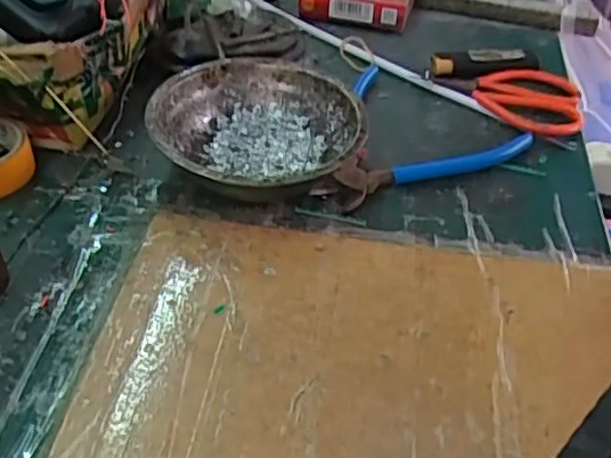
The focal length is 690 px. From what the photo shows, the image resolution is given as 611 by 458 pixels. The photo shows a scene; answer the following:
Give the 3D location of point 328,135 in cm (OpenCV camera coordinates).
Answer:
(1.5, -6.0, 43.9)

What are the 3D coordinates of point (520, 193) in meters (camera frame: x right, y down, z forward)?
(0.133, -0.022, 0.429)

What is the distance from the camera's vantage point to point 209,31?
50.9 centimetres

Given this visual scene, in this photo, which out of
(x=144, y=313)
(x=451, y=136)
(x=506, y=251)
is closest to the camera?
(x=144, y=313)

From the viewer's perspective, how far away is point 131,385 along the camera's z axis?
1.021 feet

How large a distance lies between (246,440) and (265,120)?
0.739 ft

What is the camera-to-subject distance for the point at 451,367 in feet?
1.074

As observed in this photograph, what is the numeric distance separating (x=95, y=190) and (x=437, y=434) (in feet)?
0.786

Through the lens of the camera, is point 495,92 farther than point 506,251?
Yes

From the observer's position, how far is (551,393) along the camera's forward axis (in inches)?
12.63

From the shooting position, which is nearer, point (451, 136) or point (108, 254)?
point (108, 254)

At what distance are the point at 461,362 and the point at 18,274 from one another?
230 millimetres

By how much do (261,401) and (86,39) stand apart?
0.234 meters

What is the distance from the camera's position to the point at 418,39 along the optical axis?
565 mm

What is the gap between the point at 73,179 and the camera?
16.37 inches

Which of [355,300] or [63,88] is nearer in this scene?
[355,300]

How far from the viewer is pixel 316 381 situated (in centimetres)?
31.9

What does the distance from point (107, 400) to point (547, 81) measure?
0.382 metres

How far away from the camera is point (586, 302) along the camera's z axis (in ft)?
1.180

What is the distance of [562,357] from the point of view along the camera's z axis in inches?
13.22

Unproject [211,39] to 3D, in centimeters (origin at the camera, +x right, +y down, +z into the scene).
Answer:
(-6.9, -13.9, 50.3)

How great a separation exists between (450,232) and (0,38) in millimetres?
293

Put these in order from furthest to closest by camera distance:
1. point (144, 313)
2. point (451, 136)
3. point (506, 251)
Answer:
point (451, 136)
point (506, 251)
point (144, 313)
